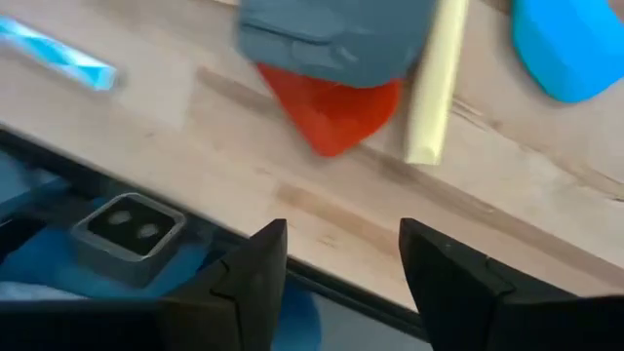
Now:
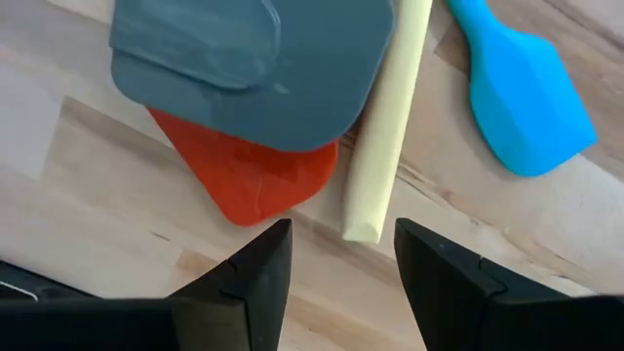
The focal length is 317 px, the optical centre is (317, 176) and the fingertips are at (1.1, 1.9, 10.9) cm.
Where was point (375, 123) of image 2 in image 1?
[429, 62]
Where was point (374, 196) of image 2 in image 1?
[431, 124]
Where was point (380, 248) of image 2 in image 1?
[439, 171]
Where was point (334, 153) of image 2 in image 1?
[395, 96]
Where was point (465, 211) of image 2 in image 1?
[515, 139]
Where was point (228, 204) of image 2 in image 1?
[315, 138]
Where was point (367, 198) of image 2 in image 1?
[425, 126]
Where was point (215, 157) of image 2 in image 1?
[305, 101]
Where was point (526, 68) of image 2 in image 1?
[566, 2]
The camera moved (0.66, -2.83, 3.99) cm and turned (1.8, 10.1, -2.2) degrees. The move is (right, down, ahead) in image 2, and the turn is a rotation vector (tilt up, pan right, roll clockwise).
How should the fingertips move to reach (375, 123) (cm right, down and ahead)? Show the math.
Match in image 1: (429, 62)
Lens distortion: small
Corrected for the turn = (429, 62) rotated by (-1.8, -10.1, 2.2) degrees = (372, 81)
Shift in y = 81 - 123 = -42 px
Pixels from centre = 81 - 176 = -95 px
Depth = (focal length × move down - pixels from centre × move ahead) / shift = (317 × (-2.83) - (-95) × 3.99) / (-42) = (-897.11 - (-379.05)) / (-42) = -518.06 / (-42) = 12.3 cm
Right of the camera = (x - centre x) × depth / focal length = (375 - 317) × 12.3 / 317 = 2.3 cm
Down from the camera = (y - centre y) × depth / focal length = (123 - 176) × 12.3 / 317 = -2.1 cm
From the fingertips = (right, down, depth) - fingertips = (2.3, -2.1, 12.3) - (1.1, 1.9, 10.9) = (1.2, -4.0, 1.4) cm
Would the fingertips close on that exact spot? no
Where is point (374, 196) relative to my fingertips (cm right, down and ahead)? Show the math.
Match in image 1: (431, 124)
Lens distortion: small
Corrected for the turn = (431, 124) rotated by (-1.8, -10.1, 2.2) degrees = (372, 139)
Shift in y = 139 - 196 = -57 px
Pixels from centre = 139 - 176 = -37 px
Depth = (focal length × move down - pixels from centre × move ahead) / shift = (317 × (-2.83) - (-37) × 3.99) / (-57) = (-897.11 - (-147.63)) / (-57) = -749.48 / (-57) = 13.1 cm
Right of the camera = (x - centre x) × depth / focal length = (374 - 317) × 13.1 / 317 = 2.4 cm
Down from the camera = (y - centre y) × depth / focal length = (196 - 176) × 13.1 / 317 = 0.8 cm
From the fingertips = (right, down, depth) - fingertips = (2.4, 0.8, 13.1) - (1.1, 1.9, 10.9) = (1.3, -1.1, 2.2) cm
Would the fingertips close on that exact spot? no
